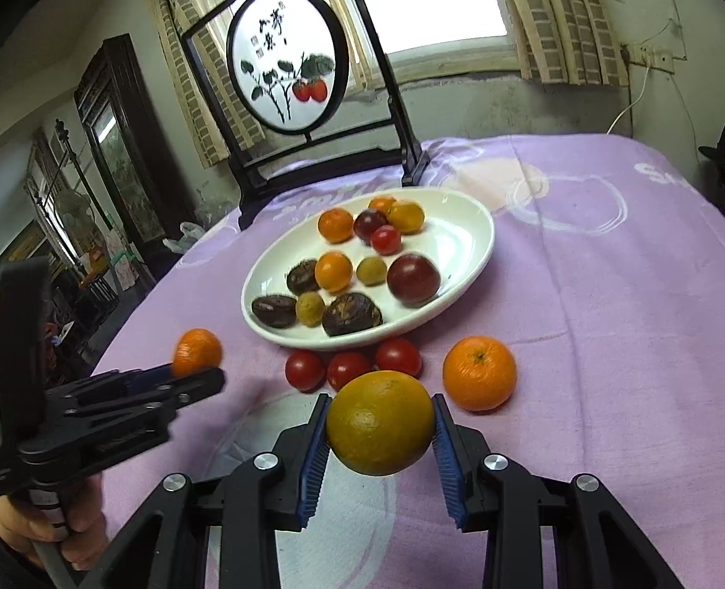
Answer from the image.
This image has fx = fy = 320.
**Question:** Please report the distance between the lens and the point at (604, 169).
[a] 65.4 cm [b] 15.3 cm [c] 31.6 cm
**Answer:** [c] 31.6 cm

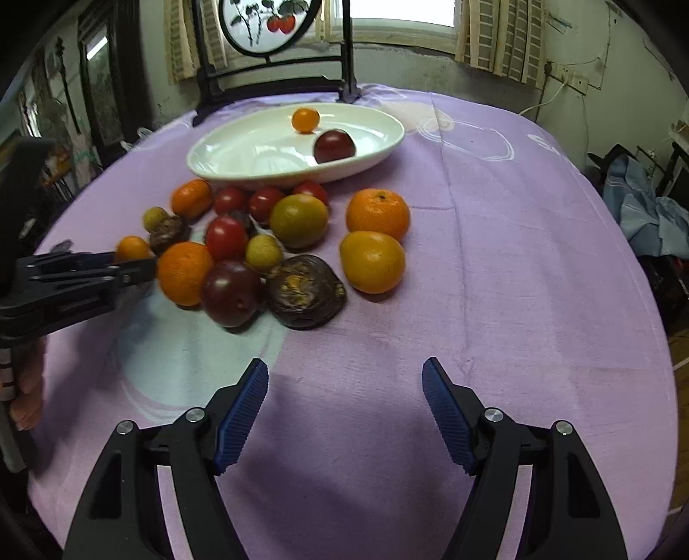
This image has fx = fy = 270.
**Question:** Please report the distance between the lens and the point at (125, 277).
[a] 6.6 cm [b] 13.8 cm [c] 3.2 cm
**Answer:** [b] 13.8 cm

